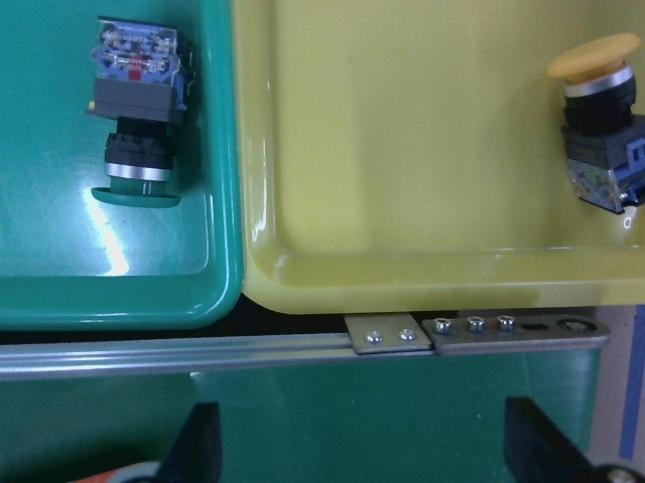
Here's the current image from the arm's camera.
Q: The yellow tray at [406, 186] is where the green tray at [88, 264] has to end up. Which way does it move, left or right?
A: Right
Q: If the robot picked up the green tray at [88, 264], which way would it have to carry it in the image to reach the yellow tray at [406, 186], down or up?
A: Up
